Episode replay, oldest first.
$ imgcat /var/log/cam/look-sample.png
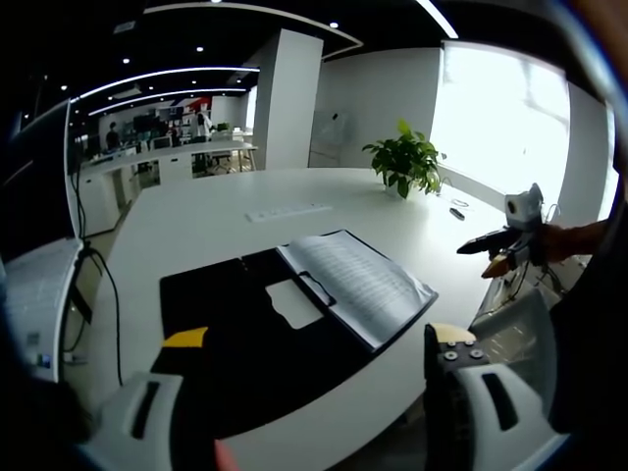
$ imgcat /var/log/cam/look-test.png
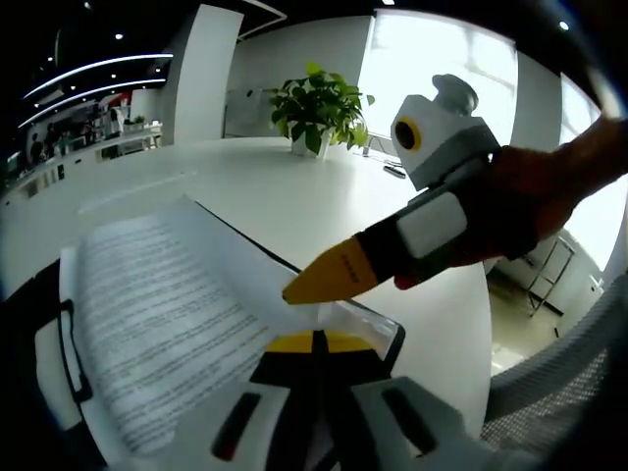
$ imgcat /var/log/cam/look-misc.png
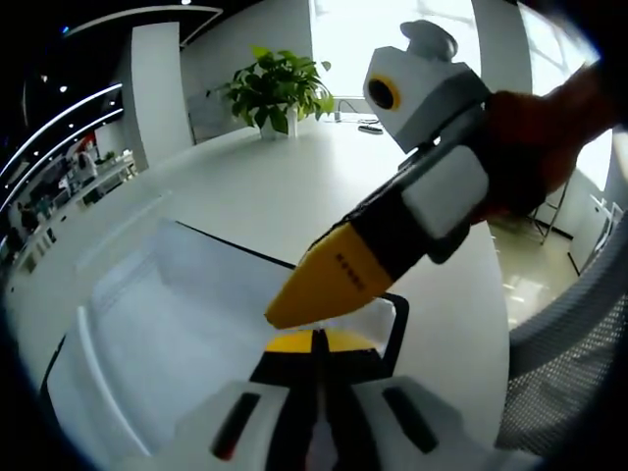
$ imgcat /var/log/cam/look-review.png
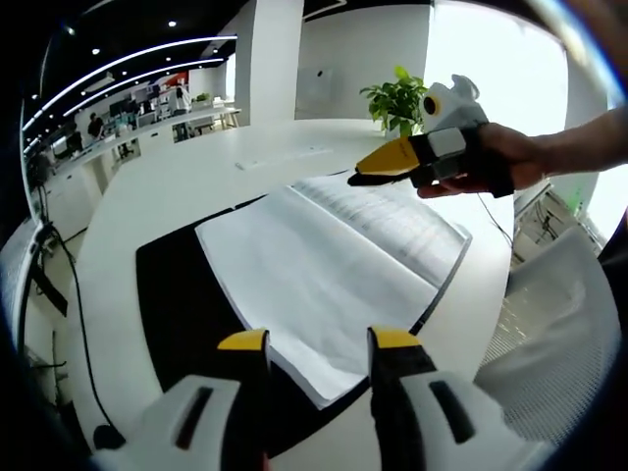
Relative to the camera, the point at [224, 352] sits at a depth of 7.8 cm.
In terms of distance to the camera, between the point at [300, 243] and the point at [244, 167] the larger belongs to the point at [244, 167].
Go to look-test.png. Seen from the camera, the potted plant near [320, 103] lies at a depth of 56.4 cm.
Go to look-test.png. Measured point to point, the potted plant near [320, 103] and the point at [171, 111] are 247.6 cm apart.
